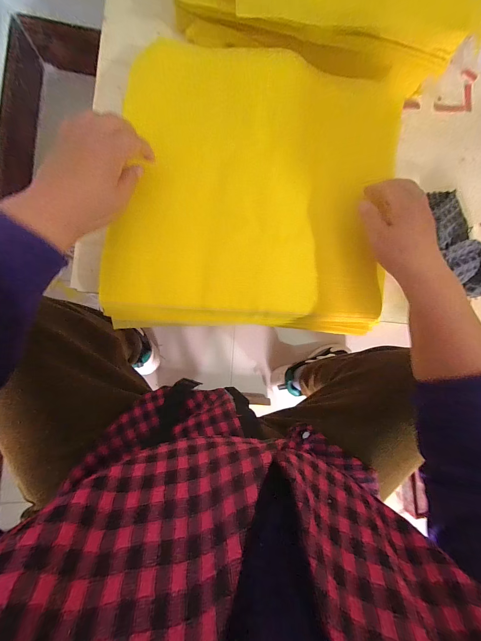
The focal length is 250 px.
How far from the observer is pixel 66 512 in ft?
0.48

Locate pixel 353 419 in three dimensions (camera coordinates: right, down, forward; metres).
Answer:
(0.181, 0.158, 0.407)

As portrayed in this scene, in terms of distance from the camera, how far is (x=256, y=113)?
31.7 centimetres

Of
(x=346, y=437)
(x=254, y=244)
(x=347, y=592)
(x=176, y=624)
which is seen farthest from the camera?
(x=346, y=437)

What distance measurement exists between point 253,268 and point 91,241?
21.7 centimetres

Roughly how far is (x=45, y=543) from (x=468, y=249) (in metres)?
0.55

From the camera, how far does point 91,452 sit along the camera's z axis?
306 millimetres

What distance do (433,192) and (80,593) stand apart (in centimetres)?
58.6

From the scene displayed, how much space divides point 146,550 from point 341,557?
12.2cm

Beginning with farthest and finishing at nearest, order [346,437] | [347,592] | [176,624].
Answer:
1. [346,437]
2. [347,592]
3. [176,624]

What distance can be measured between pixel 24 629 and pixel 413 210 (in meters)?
0.38

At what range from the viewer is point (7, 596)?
0.11 metres

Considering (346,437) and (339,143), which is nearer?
(339,143)

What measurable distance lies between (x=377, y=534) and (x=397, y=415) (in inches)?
8.79

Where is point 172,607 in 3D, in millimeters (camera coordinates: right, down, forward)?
(-33, 139, 124)

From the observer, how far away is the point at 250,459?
0.625ft

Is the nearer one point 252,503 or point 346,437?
point 252,503

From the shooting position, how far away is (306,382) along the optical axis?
616 mm

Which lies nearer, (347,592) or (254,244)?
(347,592)

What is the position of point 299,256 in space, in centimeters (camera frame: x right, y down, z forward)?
(7.5, -8.2, 32.5)

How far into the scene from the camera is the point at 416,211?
25.7 centimetres

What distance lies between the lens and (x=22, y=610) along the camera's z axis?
0.10m

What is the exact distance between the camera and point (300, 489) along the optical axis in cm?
18.0
